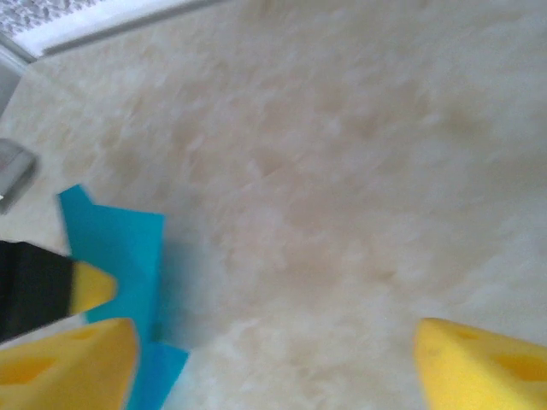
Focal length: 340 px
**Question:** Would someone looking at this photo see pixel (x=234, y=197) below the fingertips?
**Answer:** No.

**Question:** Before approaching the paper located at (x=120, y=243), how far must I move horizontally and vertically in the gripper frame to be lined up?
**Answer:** It's 12.2 cm left and 6.8 cm down.

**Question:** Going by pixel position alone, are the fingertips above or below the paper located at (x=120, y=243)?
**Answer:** The fingertips appear below the paper located at (x=120, y=243) in the picture.

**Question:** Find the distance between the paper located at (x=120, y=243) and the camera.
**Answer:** The depth is 26.5 cm.

